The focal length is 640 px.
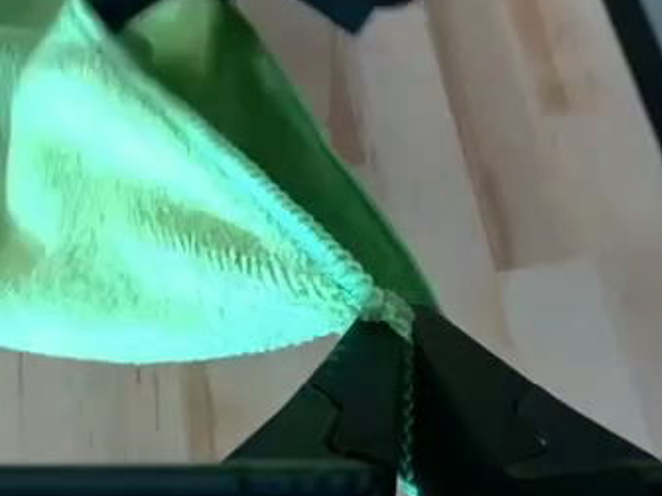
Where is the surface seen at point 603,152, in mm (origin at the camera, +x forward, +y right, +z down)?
(288, 126, -44)

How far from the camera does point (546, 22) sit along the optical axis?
31.0 cm

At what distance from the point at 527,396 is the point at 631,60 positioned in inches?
11.32

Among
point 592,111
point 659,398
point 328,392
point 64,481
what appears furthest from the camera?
point 592,111

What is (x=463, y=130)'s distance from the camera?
0.937 feet

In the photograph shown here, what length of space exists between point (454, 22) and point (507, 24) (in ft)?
0.088

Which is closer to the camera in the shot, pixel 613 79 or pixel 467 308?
pixel 467 308

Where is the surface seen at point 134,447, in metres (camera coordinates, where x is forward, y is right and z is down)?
(0.233, -0.070, 0.071)

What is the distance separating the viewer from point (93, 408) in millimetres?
236

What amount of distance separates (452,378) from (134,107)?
0.113 metres

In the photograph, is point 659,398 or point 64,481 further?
point 659,398

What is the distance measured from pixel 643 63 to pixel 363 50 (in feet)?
0.456

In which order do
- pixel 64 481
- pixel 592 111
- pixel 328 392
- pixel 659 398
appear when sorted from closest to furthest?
pixel 64 481 → pixel 328 392 → pixel 659 398 → pixel 592 111

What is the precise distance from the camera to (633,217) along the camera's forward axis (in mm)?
279

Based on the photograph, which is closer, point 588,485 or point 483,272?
point 588,485

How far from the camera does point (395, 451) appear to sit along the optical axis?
0.204 feet

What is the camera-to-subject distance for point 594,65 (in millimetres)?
304

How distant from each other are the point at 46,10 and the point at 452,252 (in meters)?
0.191

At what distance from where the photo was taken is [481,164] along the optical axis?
0.281m

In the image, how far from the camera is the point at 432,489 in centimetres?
8.4

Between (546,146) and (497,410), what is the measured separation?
24.1 centimetres

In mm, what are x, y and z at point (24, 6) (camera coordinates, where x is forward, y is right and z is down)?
(254, -122, -97)

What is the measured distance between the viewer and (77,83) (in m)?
0.167
